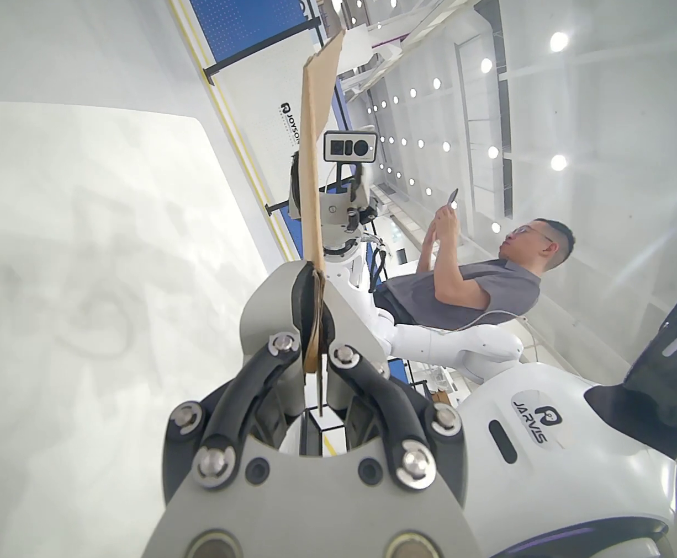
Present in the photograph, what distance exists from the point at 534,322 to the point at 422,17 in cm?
561.7

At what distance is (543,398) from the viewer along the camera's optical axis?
16.71 inches

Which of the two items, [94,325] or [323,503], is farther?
[94,325]

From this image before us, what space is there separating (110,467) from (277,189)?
3.100 m

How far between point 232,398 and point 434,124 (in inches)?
273.49

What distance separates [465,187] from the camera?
5.529m

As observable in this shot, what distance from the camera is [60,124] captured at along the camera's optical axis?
23.2 cm

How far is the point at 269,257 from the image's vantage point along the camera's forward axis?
281.8 cm

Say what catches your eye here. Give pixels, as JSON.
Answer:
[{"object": "carton", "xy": [315, 154]}]

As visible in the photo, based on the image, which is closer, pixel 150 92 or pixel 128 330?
pixel 128 330

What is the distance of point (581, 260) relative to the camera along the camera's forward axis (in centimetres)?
364.9

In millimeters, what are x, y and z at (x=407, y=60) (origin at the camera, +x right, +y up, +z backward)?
(1534, 4806, -5815)

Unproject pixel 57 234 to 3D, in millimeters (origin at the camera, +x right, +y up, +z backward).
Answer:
(-252, 41, -207)

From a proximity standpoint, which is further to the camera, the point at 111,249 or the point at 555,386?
the point at 555,386

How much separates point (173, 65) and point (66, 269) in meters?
2.532

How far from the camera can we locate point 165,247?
354mm

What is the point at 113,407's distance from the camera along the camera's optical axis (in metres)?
0.217

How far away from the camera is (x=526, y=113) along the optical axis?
12.358 feet
